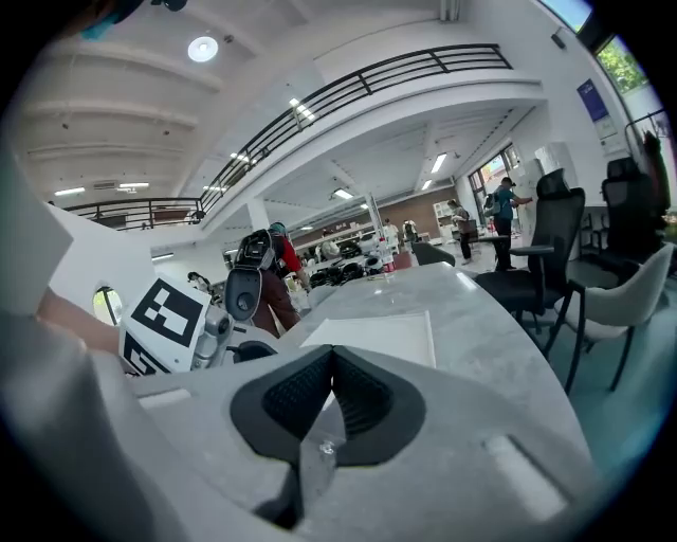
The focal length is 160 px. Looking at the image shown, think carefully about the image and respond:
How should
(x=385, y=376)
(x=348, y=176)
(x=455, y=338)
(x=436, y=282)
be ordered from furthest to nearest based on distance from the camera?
(x=348, y=176) > (x=436, y=282) > (x=455, y=338) > (x=385, y=376)

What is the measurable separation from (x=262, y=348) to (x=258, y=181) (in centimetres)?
330.1

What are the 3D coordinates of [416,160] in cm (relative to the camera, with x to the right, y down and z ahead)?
(198.3, -264.6, 329.9)

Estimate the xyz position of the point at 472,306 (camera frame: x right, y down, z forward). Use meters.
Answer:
(0.371, 0.109, 0.352)

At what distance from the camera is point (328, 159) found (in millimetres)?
2346

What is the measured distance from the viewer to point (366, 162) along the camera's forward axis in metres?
3.11

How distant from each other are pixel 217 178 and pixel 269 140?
195.3 cm

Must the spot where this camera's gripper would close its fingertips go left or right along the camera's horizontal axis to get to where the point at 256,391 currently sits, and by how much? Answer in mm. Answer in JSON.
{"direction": "left", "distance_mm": 28}

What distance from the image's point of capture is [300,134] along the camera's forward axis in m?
2.01

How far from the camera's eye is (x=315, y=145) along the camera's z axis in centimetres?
207.9

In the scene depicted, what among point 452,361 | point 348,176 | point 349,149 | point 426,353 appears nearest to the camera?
point 426,353

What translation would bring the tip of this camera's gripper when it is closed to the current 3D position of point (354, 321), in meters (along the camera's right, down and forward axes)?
(0.049, 0.073, 0.249)

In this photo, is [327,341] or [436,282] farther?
[436,282]

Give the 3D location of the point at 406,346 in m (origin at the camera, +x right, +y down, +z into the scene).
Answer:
(0.111, 0.127, 0.226)

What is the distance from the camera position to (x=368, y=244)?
2.17 m

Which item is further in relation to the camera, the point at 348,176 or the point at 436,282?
the point at 348,176

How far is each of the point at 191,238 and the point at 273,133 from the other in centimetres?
361.7

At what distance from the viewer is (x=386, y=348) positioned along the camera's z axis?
240 mm

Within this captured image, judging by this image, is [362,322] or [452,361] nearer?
[452,361]

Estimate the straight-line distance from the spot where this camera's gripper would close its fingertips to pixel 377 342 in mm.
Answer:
193

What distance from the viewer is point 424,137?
2.38 m

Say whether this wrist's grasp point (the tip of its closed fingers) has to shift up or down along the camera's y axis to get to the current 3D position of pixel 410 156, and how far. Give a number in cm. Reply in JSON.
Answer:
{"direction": "up", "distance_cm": 262.2}

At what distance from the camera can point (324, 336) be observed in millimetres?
332

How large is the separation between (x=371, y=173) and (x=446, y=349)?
4.28 metres

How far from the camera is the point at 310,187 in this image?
3.63m

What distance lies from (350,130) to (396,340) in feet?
8.46

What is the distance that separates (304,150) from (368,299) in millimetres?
2558
